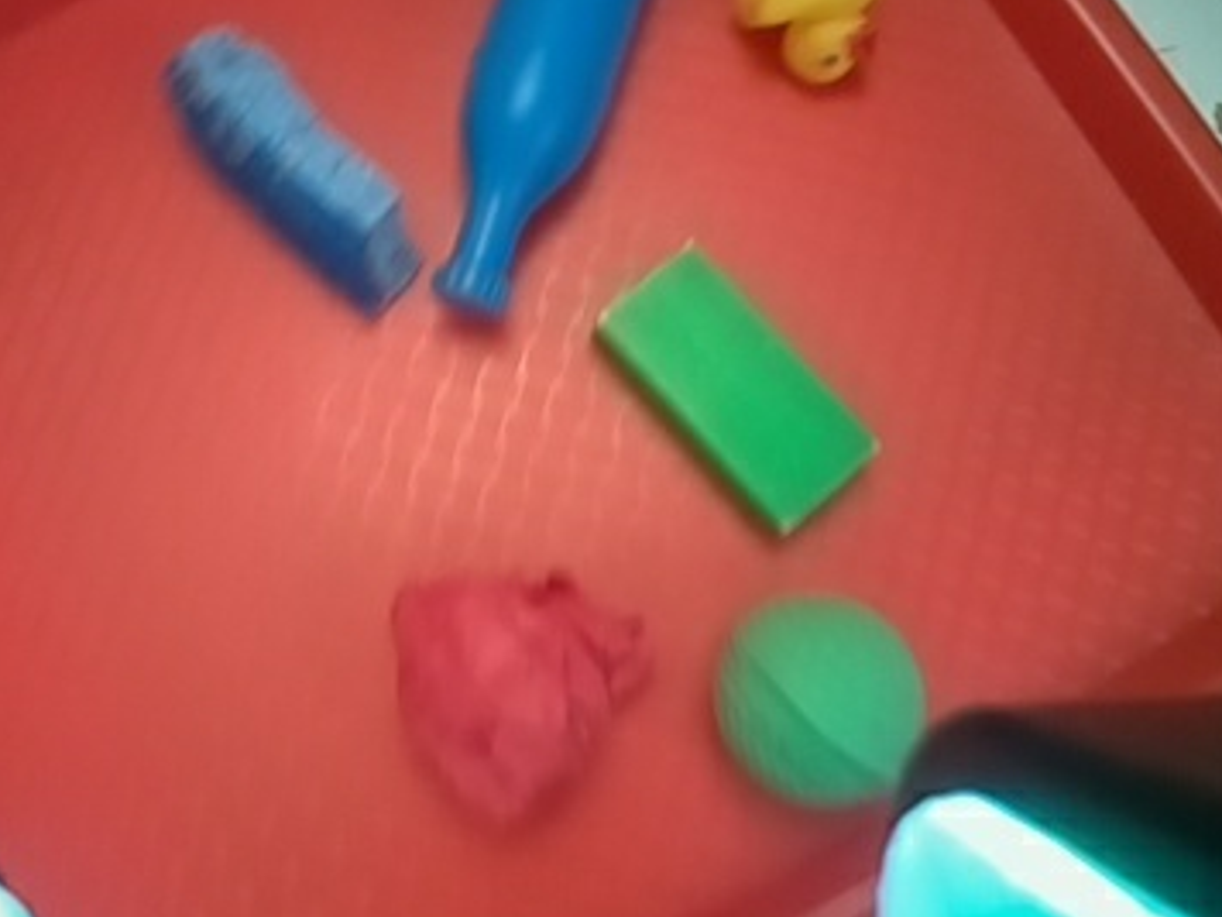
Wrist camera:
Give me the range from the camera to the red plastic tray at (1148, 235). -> roughly 26.9 cm
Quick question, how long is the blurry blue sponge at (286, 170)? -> roughly 8.1 cm
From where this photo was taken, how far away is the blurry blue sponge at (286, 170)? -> roughly 26.7 cm
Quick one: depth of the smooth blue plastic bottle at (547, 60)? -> roughly 26.3 cm
